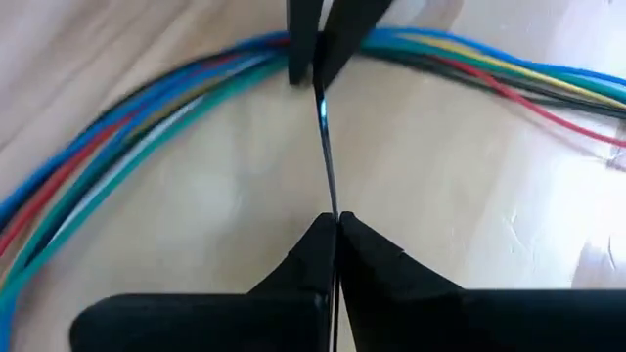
how far away is the spot at pixel [196, 51] from the camera in this shot
[mm]
around 119 mm
What's the depth to the spot at pixel [564, 146] in mm?
around 135 mm
I want to know how far the spot at pixel [83, 20] is from the camera. [mm]
around 117 mm
As seen in the photo, which lies farther from the camera: the spot at pixel [41, 131] or the spot at pixel [552, 166]?
the spot at pixel [552, 166]
Quick check: how far is the spot at pixel [270, 49] from the spot at pixel [83, 20] in mm?
around 70 mm
